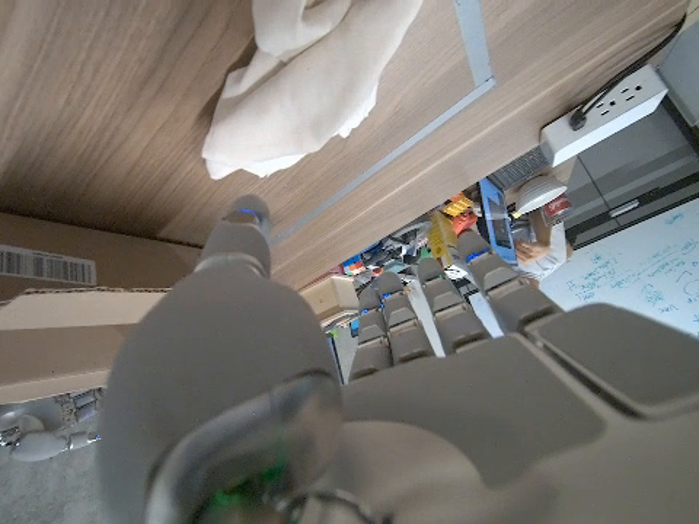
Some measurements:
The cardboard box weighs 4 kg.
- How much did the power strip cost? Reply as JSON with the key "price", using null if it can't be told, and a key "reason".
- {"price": null, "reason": "The photo doesn't show what the power strip cost."}
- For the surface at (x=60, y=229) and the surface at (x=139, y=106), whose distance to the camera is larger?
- The surface at (x=60, y=229), I'd say.
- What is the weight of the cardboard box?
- 4 kg
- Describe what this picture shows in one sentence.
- A grey robot hand reaches over a wood-grain table with a crumpled cloth on it, with a cardboard box to one side and a cluttered workspace, a person and a whiteboard in the background.
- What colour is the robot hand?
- Grey
